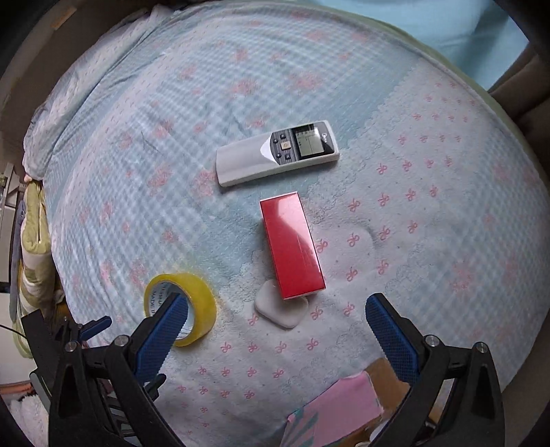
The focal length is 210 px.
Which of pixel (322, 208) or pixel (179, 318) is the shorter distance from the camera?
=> pixel (179, 318)
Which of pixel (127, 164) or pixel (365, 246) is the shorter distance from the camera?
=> pixel (365, 246)
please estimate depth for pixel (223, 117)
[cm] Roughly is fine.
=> ~28 centimetres
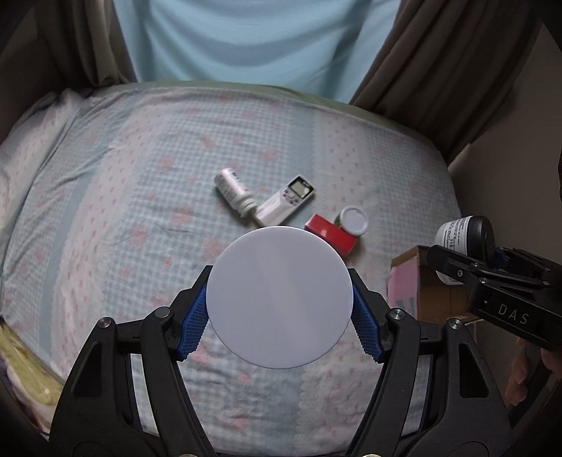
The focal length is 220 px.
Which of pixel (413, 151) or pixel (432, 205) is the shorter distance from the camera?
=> pixel (432, 205)
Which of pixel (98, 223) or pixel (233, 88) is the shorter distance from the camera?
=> pixel (98, 223)
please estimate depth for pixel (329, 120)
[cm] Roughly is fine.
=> ~63 centimetres
